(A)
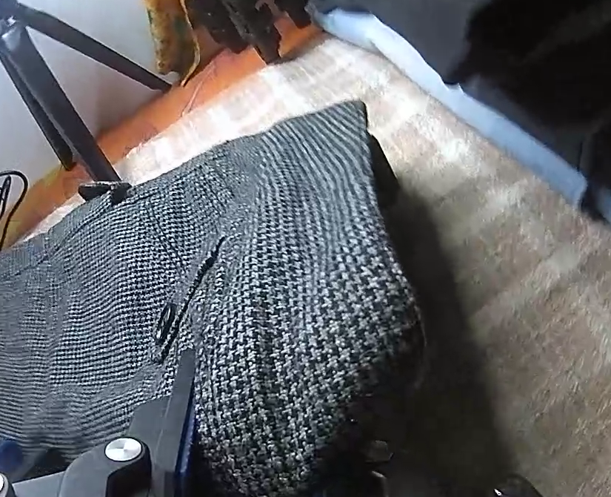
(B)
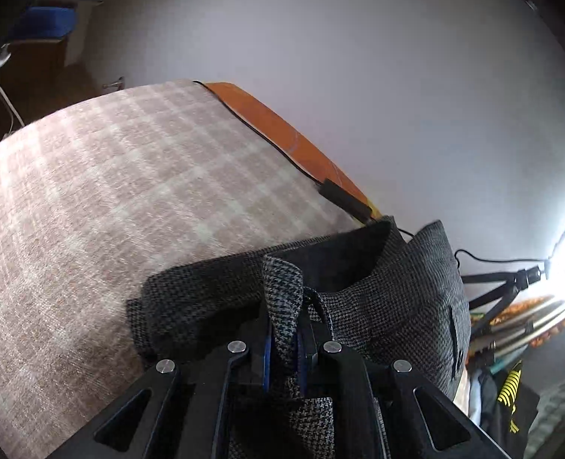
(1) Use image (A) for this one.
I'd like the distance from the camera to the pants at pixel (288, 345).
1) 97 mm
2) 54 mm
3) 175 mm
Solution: 1)
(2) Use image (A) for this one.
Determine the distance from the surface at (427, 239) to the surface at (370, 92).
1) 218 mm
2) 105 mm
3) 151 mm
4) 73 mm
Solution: 2)
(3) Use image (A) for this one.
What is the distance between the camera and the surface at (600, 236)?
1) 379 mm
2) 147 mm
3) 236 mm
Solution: 2)
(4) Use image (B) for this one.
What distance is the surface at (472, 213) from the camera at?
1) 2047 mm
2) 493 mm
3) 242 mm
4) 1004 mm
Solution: 3)
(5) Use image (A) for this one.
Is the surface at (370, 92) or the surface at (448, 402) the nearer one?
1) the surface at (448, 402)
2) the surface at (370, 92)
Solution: 1)
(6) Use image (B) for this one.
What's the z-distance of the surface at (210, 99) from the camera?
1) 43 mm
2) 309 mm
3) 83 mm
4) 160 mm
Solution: 2)
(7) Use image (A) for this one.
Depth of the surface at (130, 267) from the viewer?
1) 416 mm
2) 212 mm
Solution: 2)
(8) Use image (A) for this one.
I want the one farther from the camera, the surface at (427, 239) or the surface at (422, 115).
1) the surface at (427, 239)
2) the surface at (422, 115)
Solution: 2)
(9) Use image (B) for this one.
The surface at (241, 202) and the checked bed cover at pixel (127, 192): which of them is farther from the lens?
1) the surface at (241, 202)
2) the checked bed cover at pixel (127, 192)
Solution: 1)
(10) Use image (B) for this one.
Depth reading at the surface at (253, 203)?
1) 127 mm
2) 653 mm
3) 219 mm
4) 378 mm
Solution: 3)
